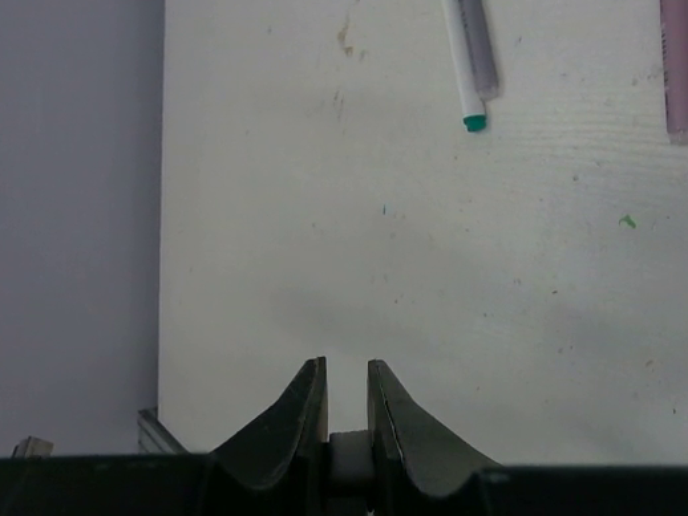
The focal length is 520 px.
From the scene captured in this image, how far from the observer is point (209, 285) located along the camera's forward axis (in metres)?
0.558

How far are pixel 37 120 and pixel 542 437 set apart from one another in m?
0.576

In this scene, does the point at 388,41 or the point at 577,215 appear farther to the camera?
the point at 388,41

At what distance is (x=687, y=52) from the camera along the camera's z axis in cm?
22.0

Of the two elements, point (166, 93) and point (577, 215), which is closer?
point (577, 215)

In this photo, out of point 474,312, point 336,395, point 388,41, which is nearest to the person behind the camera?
point 474,312

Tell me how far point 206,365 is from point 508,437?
372 millimetres

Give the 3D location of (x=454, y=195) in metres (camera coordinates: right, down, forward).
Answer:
(0.068, -0.038, 0.321)

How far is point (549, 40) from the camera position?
271 millimetres

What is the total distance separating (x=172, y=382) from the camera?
2.140ft

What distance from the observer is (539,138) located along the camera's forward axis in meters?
0.278

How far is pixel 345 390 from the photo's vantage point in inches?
16.15

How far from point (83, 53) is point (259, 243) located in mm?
312

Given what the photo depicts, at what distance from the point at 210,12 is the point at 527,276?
1.322 feet

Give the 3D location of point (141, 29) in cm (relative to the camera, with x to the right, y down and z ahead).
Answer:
(-23.4, -26.4, 61.5)

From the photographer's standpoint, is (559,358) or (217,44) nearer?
(559,358)

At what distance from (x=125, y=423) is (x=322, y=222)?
48.6cm

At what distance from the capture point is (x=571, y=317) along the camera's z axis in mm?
272

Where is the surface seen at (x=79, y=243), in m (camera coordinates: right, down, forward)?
(-0.313, -0.017, 0.620)

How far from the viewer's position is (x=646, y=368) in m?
0.247

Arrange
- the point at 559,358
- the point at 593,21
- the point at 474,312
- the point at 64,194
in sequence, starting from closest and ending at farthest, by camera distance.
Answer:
the point at 593,21, the point at 559,358, the point at 474,312, the point at 64,194

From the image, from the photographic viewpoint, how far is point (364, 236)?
38.1 centimetres

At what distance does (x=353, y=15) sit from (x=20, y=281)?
47.3 centimetres
